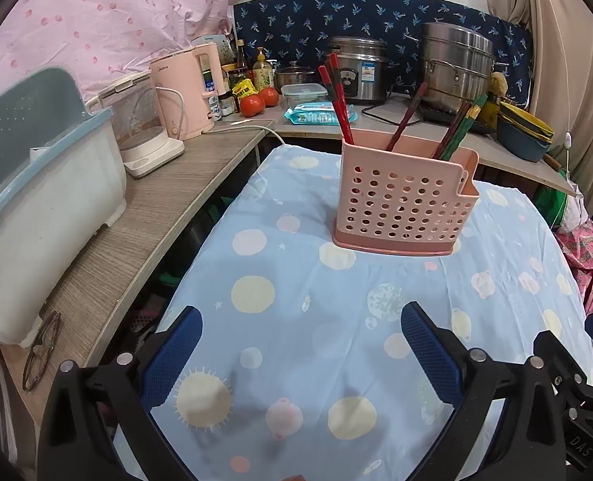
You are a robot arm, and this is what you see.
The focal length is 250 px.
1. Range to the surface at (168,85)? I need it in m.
0.448
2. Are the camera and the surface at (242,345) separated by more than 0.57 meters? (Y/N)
N
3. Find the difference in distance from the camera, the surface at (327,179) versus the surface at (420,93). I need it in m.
0.215
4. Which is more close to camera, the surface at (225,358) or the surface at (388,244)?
surface at (225,358)
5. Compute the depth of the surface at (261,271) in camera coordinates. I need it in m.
0.306
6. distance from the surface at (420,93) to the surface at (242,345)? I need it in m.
0.357
